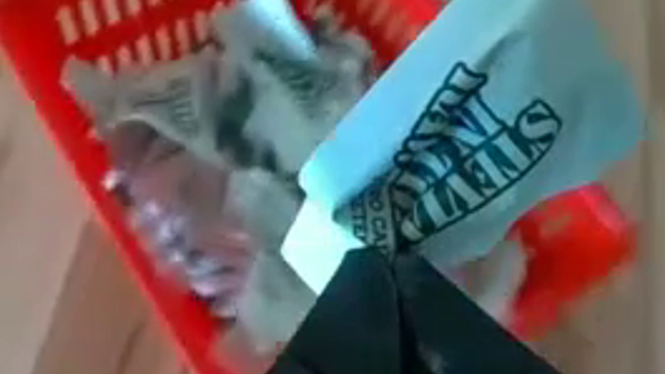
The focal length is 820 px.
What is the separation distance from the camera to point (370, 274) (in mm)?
101

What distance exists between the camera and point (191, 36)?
27.7 cm

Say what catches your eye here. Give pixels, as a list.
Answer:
- packet (470,129)

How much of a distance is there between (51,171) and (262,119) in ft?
0.24

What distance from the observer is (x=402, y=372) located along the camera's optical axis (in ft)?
0.26

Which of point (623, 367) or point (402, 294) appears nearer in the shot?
point (402, 294)

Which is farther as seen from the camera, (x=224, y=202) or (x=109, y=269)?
(x=109, y=269)

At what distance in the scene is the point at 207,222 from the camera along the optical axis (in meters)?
0.23

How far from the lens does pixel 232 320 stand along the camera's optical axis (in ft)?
0.74

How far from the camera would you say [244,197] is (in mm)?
227

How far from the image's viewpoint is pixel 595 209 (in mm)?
218

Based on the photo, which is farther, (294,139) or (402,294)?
(294,139)

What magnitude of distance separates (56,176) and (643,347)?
19.7 centimetres

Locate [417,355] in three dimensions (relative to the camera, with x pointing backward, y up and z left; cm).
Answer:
(-8.3, -1.7, -0.9)

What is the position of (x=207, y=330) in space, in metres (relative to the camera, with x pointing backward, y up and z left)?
(-0.224, -0.039, 0.034)

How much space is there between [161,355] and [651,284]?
0.16 metres

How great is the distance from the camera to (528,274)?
239 mm
